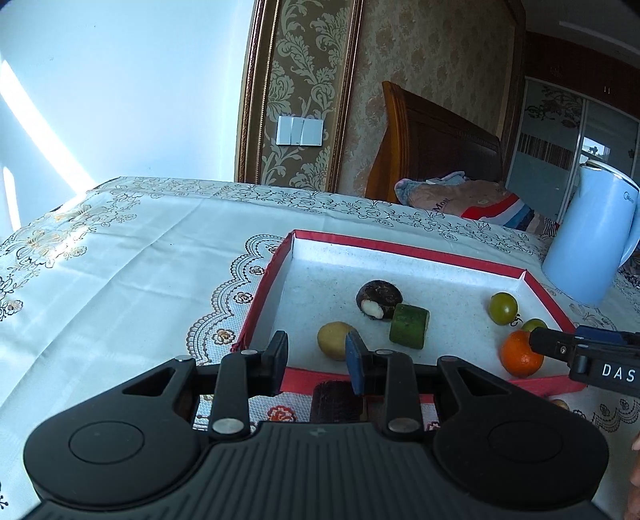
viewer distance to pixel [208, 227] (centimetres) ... 39
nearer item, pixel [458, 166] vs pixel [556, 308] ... pixel [556, 308]
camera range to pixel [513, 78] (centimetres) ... 191
